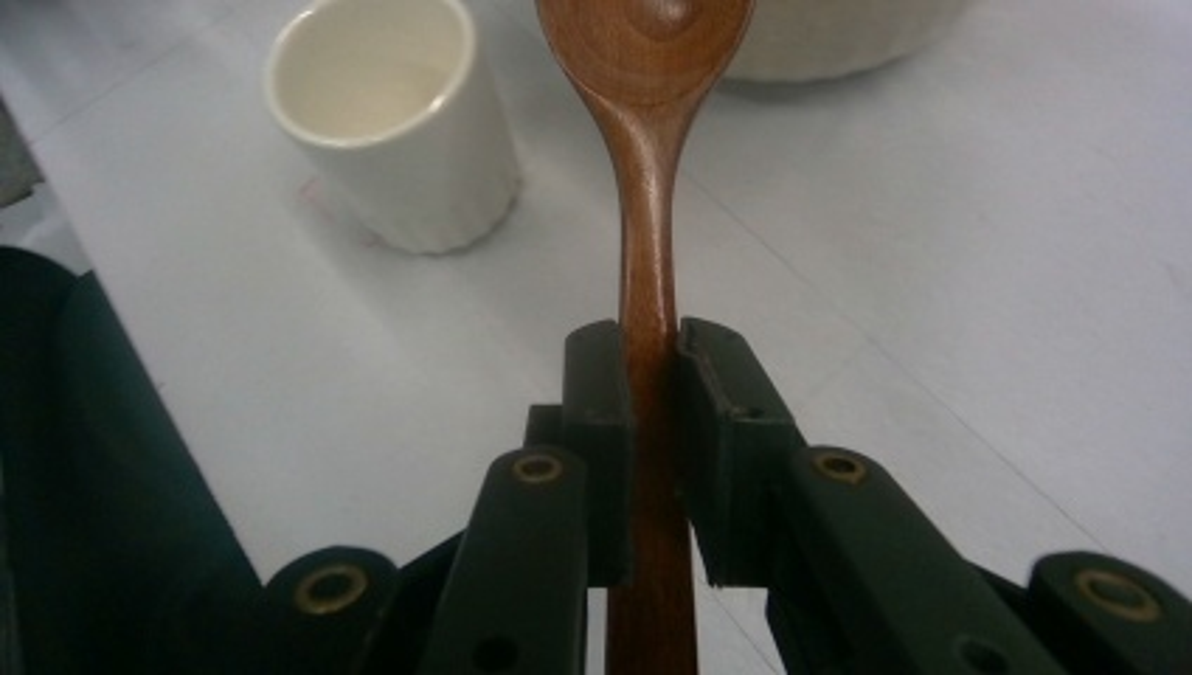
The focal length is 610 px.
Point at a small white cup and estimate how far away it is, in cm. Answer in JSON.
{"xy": [383, 99], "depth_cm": 21.5}
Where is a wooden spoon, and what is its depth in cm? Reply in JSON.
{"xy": [642, 49], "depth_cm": 10.1}
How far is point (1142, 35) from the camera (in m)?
0.223
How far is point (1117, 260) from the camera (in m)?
0.197
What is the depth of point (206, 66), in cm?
27.6
